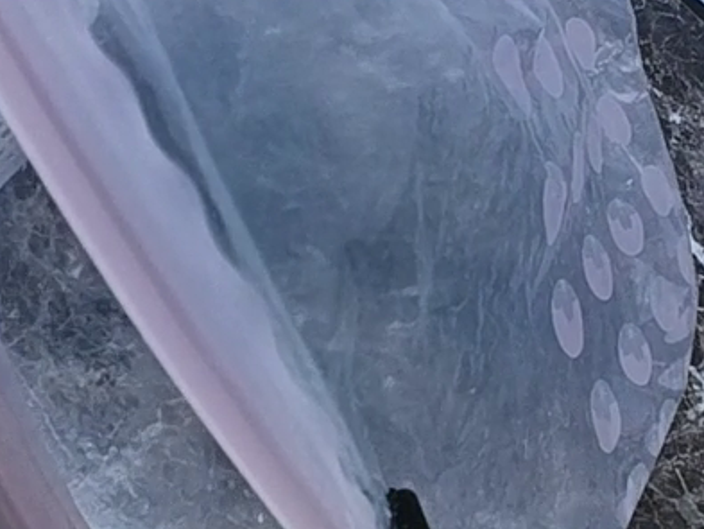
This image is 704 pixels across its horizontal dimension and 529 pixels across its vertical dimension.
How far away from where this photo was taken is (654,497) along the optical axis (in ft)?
0.975

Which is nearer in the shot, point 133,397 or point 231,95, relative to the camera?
point 133,397

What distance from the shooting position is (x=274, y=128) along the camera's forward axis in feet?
1.069

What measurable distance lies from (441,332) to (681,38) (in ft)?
0.841

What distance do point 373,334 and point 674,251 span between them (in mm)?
180

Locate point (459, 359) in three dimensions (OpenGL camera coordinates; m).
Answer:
(0.054, -0.049, -0.308)

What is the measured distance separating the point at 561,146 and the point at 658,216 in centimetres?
7.2

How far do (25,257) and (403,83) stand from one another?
0.776 ft

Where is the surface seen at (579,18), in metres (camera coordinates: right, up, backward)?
(0.144, 0.154, -0.348)

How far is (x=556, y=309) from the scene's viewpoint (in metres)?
0.313

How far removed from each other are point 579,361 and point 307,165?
0.587 feet

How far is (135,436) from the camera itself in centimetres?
29.9

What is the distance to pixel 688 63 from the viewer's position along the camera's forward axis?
1.136 feet

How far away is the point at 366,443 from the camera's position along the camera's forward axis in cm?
29.7

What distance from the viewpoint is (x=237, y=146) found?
1.057 ft

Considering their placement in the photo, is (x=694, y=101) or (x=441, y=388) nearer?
(x=441, y=388)

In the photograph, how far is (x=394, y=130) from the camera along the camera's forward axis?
32.9cm

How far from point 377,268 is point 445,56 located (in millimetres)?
130

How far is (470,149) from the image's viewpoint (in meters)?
0.327

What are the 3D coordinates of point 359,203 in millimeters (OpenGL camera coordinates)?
(4, 32, -320)

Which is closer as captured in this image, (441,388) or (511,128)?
(441,388)
